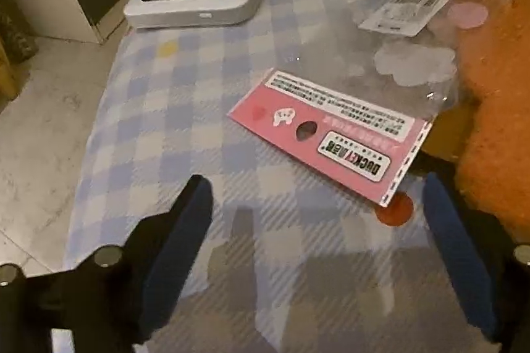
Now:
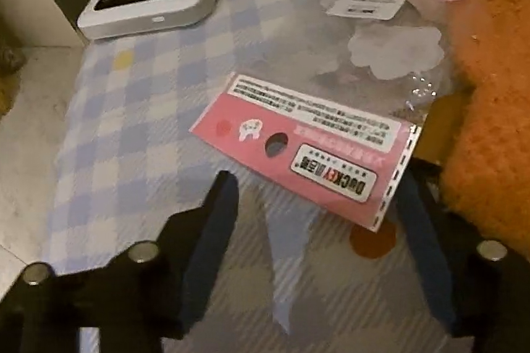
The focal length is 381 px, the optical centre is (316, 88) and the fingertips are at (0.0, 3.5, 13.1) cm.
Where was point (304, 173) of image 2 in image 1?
[328, 155]
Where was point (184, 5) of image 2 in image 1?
[231, 5]
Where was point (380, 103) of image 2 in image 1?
[398, 103]
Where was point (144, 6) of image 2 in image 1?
[191, 2]
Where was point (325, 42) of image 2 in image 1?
[355, 51]
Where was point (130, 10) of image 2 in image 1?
[177, 4]
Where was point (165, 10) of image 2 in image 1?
[213, 7]
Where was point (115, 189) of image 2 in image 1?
[159, 160]
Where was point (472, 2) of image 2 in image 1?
[484, 30]
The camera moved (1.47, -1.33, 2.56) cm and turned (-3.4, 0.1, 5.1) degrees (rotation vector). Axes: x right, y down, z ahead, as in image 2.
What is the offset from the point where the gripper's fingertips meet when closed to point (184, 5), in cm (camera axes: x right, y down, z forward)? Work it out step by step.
Same point in image 1: (231, 5)
Lens distortion: too large to triangulate
Depth ≈ 19.6 cm
Right of the camera ≈ -7.2 cm
Down from the camera ≈ -4.5 cm
From the fingertips = (right, down, depth) - fingertips = (-7.2, -4.5, 19.6) - (0.0, 3.5, 13.1) = (-7.2, -8.0, 6.5) cm
Between the fingers? no
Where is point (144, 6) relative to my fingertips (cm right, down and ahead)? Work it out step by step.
Same point in image 1: (191, 2)
Lens distortion: too large to triangulate
Depth ≈ 20.2 cm
Right of the camera ≈ -10.0 cm
Down from the camera ≈ -4.8 cm
From the fingertips = (right, down, depth) - fingertips = (-10.0, -4.8, 20.2) - (0.0, 3.5, 13.1) = (-10.0, -8.3, 7.1) cm
Between the fingers? no
